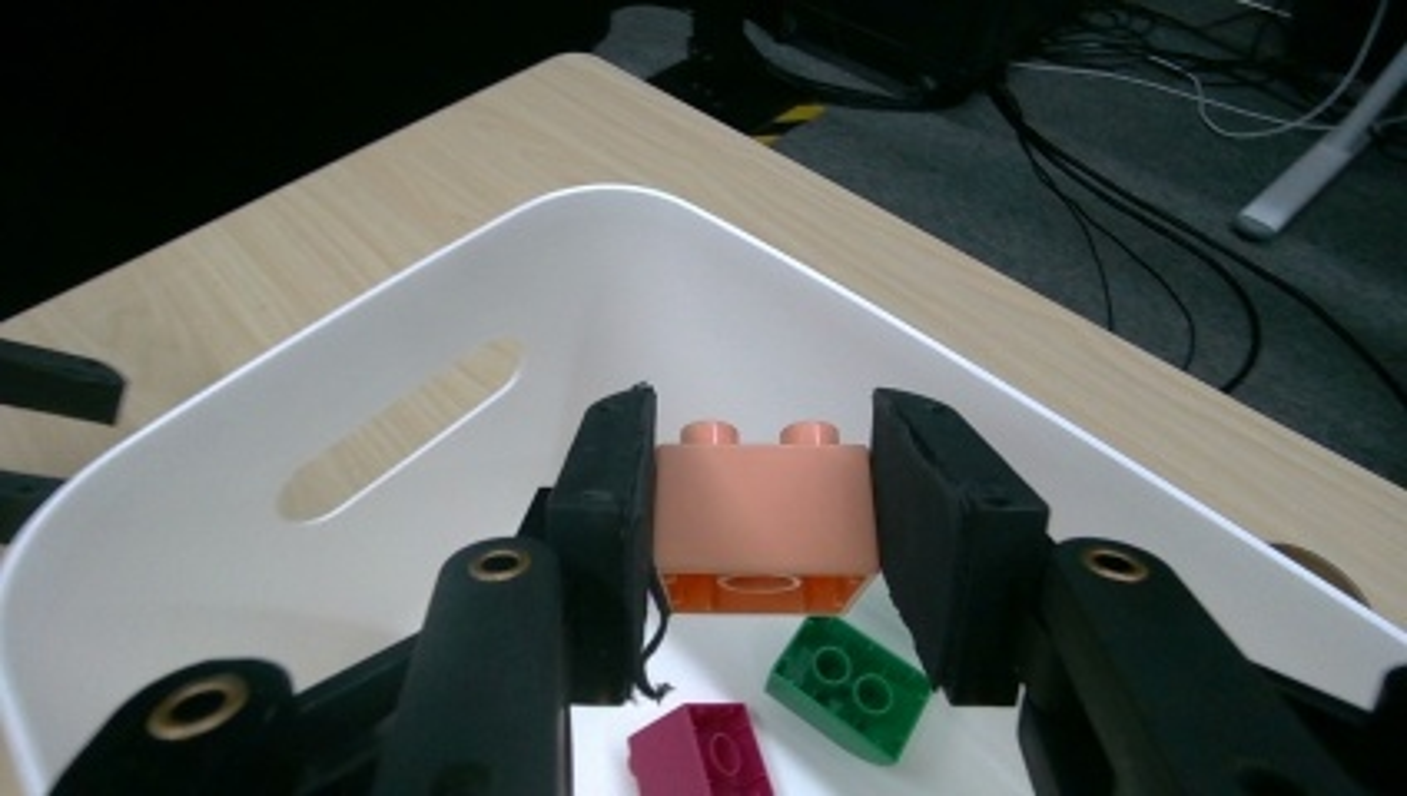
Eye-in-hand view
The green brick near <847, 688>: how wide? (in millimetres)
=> roughly 47 mm
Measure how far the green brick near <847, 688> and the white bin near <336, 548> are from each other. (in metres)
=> roughly 0.169 m
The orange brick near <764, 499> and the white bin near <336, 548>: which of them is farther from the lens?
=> the white bin
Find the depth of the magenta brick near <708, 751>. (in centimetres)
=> roughly 23.2 cm
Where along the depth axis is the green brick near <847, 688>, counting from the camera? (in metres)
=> roughly 0.240 m
